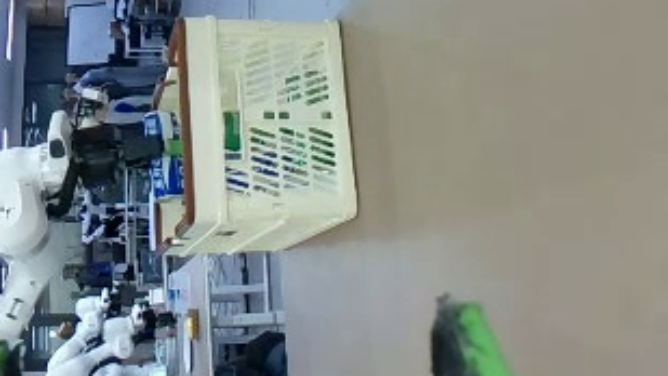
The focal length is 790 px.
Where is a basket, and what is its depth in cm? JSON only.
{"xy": [260, 130], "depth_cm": 82.4}
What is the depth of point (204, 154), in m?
0.799
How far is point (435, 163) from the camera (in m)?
0.669
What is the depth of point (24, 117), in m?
4.737
